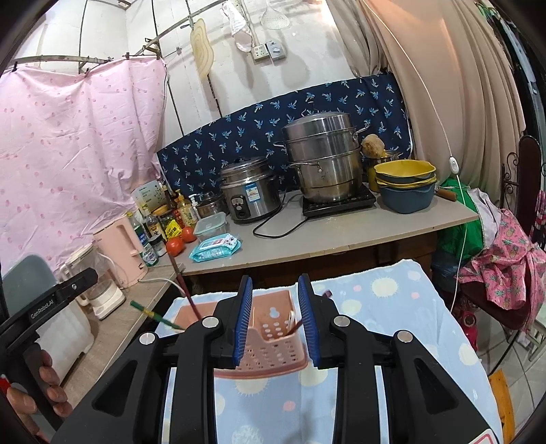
Find the depth of the surface at x=206, y=172. Round it. Tell me briefly. -> Looks like 1.18 metres.
How far into the scene is the surface at x=259, y=200, counting from the camera? Round it. Tell me briefly. -> Roughly 0.89 metres.
I wonder if the surface at x=425, y=155 is further away from the camera than the surface at x=218, y=105. Reply YES or NO. -> NO
In terms of depth, which comes first from the camera: the surface at x=209, y=249 or the surface at x=195, y=202? Tell me briefly. -> Pretty sure it's the surface at x=209, y=249.
Tell me the distance from the viewpoint to the surface at x=258, y=383. Round it. Tell me briefly. -> The camera is 0.29 metres from the surface at x=258, y=383.
